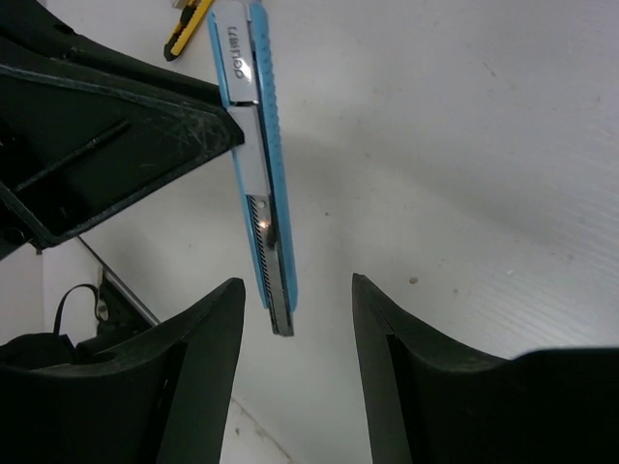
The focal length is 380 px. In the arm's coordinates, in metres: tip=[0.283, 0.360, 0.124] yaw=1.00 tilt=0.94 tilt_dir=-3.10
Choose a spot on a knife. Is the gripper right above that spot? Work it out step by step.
Knife: pixel (259, 164)
Spot straight below the gripper: (405, 247)
Offset right in the image ≈ -0.003 m
Offset up in the image ≈ 0.046 m
Image right, in the arm's axes = (cos(yaw), sin(yaw)) = (cos(1.00), sin(1.00)) = (0.540, 0.841)
Image up, in the arm's axes = (-sin(yaw), cos(yaw)) = (-0.841, 0.540)
Move = offset right × image right + offset up × image up = -0.003 × (0.540, 0.841) + 0.046 × (-0.841, 0.540) = (-0.040, 0.022) m
Target = tip + move = (0.283, 0.360) + (-0.040, 0.022) = (0.243, 0.382) m
Length of the move = √((-0.040)² + 0.022²) = 0.046 m
Lined up (within 0.02 m)? 0.046 ≥ 0.02, so no
